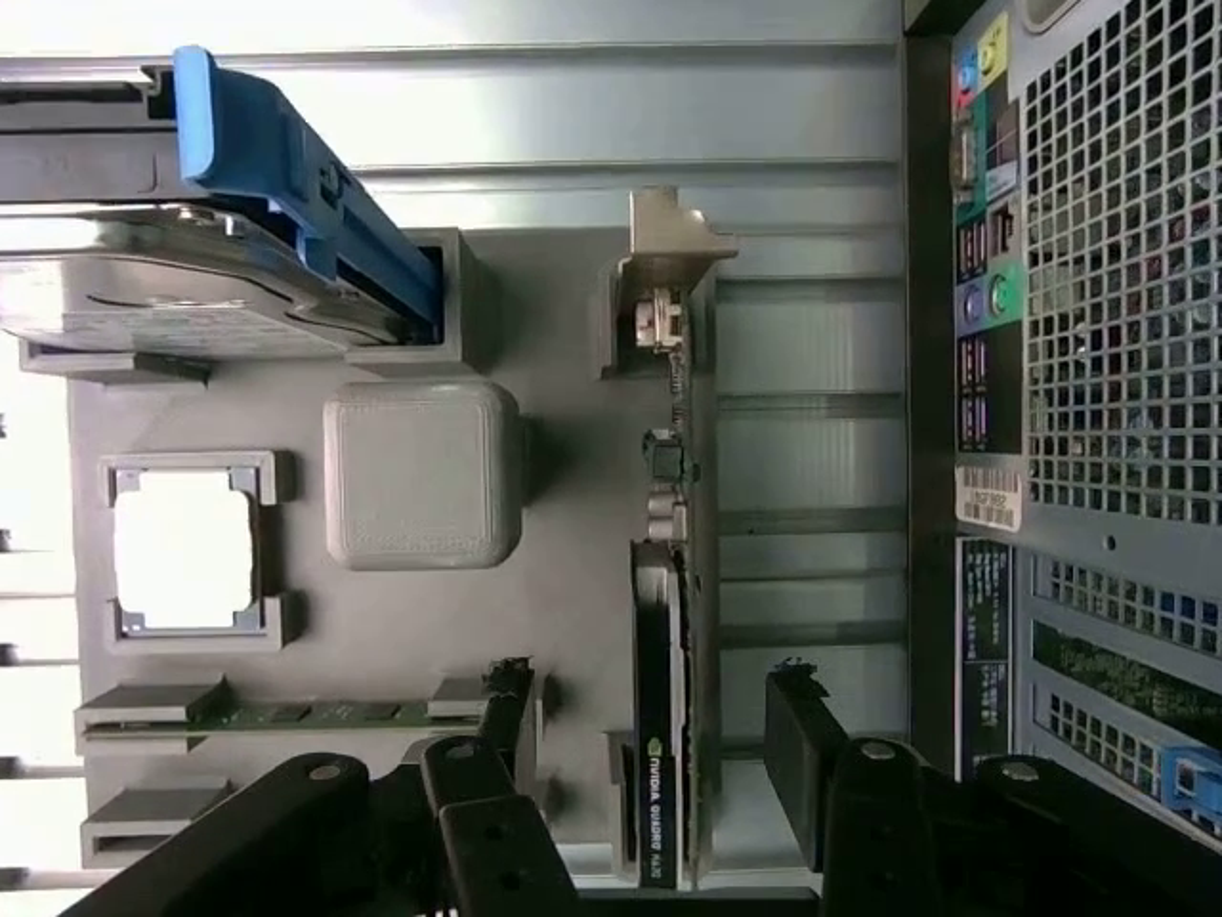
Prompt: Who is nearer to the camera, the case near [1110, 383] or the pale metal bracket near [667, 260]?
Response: the pale metal bracket

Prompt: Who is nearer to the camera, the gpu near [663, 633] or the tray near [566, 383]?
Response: the gpu

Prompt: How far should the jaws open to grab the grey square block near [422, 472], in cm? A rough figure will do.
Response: roughly 3 centimeters

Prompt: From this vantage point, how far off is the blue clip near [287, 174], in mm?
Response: That's 107 millimeters.

